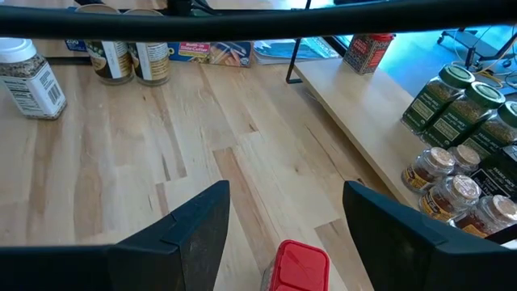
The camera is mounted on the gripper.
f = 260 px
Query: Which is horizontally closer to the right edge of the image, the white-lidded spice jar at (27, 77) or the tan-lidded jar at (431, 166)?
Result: The tan-lidded jar
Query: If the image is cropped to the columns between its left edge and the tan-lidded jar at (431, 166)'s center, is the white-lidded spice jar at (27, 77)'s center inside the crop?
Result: Yes
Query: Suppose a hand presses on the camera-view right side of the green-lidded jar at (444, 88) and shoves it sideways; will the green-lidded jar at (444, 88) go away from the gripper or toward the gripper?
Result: Toward the gripper
